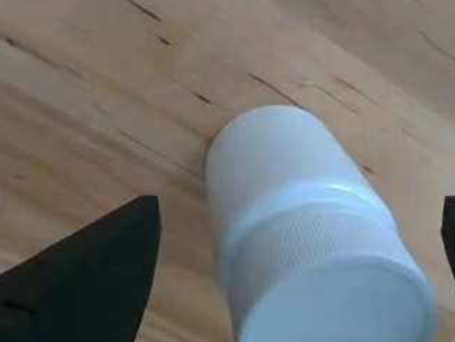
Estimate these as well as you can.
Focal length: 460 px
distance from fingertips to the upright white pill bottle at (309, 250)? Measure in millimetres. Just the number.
36
